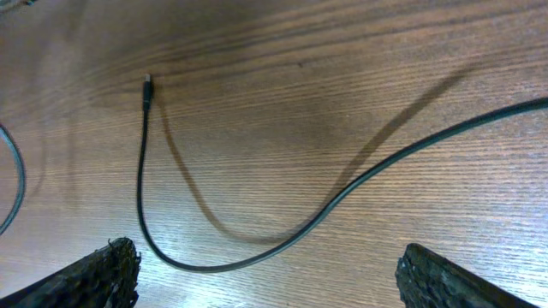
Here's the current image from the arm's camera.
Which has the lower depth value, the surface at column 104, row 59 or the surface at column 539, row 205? the surface at column 539, row 205
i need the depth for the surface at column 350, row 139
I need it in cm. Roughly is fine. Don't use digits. seventeen centimetres
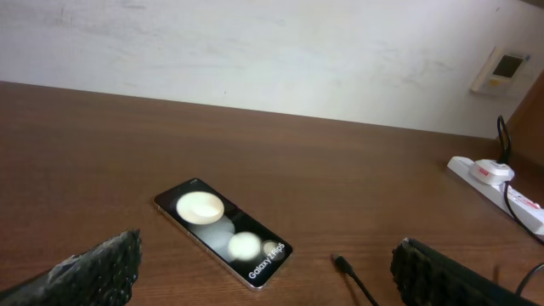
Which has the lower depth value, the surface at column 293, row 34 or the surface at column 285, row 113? the surface at column 293, row 34
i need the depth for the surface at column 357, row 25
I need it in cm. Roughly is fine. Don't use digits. sixty centimetres
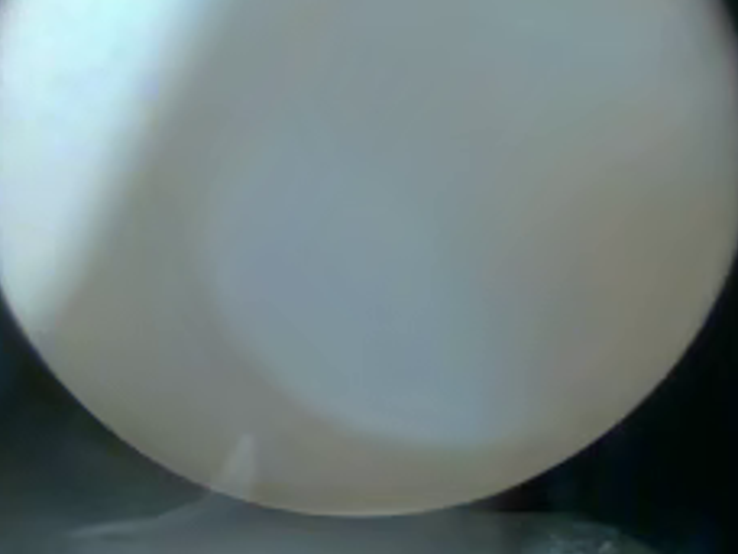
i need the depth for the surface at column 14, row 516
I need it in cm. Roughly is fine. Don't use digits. nine centimetres
